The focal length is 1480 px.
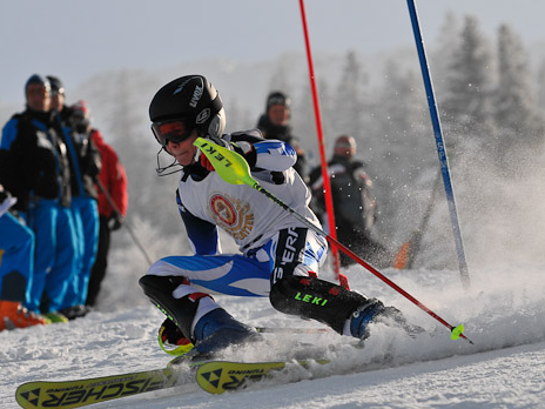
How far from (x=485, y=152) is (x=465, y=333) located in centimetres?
827

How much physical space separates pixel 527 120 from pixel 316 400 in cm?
5798

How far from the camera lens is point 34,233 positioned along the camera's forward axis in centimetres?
1559

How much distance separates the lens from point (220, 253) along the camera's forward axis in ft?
26.5

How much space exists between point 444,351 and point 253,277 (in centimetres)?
173

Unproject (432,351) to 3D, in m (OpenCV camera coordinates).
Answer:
(0.67, 0.62, 6.22)

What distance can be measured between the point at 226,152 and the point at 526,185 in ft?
24.1

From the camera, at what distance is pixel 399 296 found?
1114 centimetres

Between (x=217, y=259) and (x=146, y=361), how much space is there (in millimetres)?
1081

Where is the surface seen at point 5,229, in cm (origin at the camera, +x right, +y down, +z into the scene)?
(-253, 24, 1396)

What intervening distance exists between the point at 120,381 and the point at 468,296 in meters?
2.92

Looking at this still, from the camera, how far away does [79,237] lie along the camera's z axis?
651 inches

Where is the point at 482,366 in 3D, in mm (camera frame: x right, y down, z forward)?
(790, 609, 5585)

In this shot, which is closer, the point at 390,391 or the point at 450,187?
the point at 390,391

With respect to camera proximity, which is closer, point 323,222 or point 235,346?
point 235,346

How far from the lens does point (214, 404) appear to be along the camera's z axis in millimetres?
5349

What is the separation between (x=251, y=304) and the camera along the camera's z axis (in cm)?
1335

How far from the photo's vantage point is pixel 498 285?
9469 mm

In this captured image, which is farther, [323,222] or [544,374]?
[323,222]

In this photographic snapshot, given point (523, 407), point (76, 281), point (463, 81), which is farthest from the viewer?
point (463, 81)

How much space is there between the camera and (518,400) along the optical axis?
14.5 ft

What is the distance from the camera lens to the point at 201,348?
21.6 ft

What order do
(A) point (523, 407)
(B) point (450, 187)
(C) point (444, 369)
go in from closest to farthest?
(A) point (523, 407), (C) point (444, 369), (B) point (450, 187)
